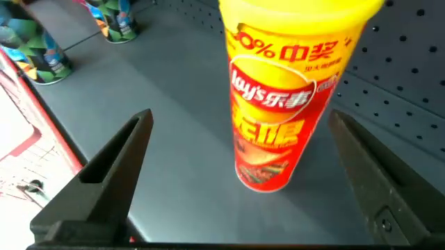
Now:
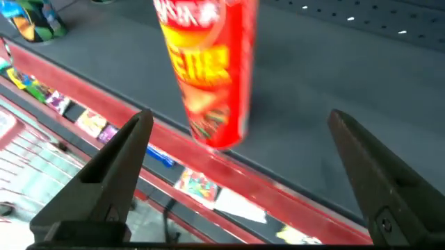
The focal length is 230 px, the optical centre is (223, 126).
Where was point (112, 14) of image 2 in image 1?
[119, 57]
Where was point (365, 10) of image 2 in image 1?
[396, 113]
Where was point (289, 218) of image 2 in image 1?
out of view
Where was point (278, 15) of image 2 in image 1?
hidden
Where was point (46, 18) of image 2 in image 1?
[49, 62]
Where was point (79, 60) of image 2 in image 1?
[68, 110]
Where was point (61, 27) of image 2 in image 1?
[65, 68]
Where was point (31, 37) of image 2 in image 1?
[34, 78]
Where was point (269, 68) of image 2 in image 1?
hidden
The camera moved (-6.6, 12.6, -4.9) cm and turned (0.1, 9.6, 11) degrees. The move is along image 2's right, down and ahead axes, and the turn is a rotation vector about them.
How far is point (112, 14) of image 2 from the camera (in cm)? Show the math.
In image 1: (119, 57)
Lens distortion: small
With the camera's turn undone = (119, 57) rotated by (-0.1, -9.6, -11) degrees = (56, 78)
Parallax in y = 78 - 14 = 64 px
Pixels from centre = 78 - 126 = -48 px
Depth = (focal length * move down - pixels from centre * move ahead) / parallax = (230 * 12.6 - (-48) * (-4.9)) / 64 = (2898 - 235.2) / 64 = 2662.8 / 64 = 41.6 cm
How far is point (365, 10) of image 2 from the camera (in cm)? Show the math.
In image 1: (396, 113)
Lens distortion: small
With the camera's turn undone = (396, 113) rotated by (-0.1, -9.6, -11) degrees = (337, 89)
Parallax in y = 89 - 10 = 79 px
Pixels from centre = 89 - 126 = -37 px
Depth = (focal length * move down - pixels from centre * move ahead) / parallax = (230 * 12.6 - (-37) * (-4.9)) / 79 = (2898 - 181.3) / 79 = 2716.7 / 79 = 34.4 cm
